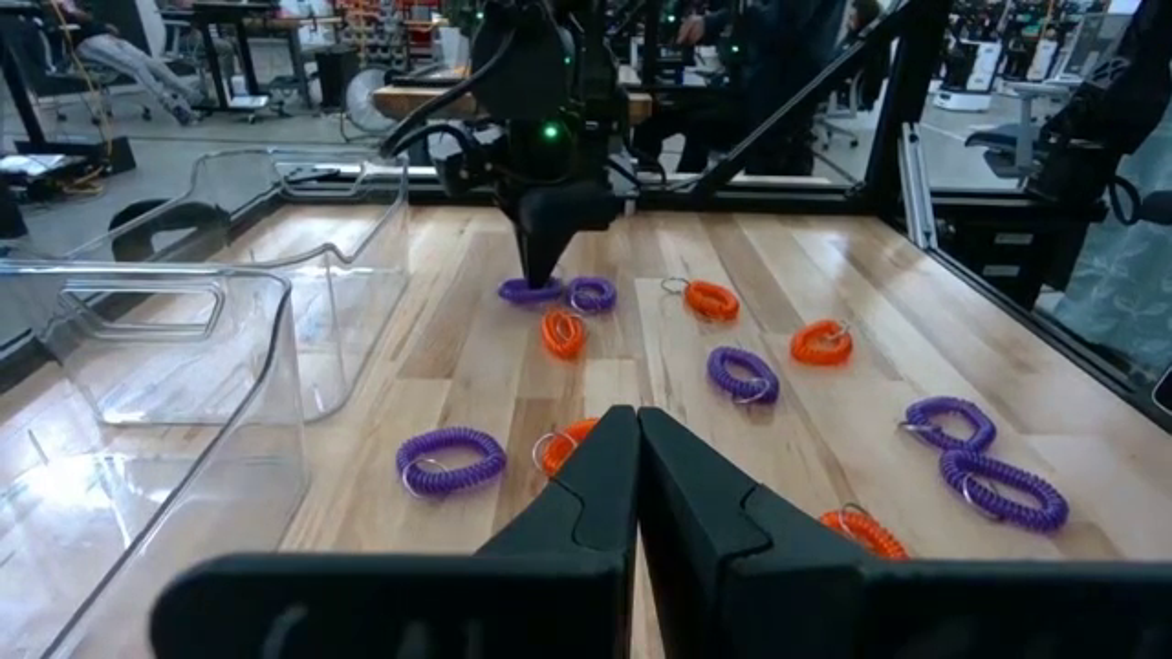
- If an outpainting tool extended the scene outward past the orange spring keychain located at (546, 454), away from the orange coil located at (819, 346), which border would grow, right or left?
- Left
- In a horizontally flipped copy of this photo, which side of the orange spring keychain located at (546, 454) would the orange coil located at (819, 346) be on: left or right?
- Left
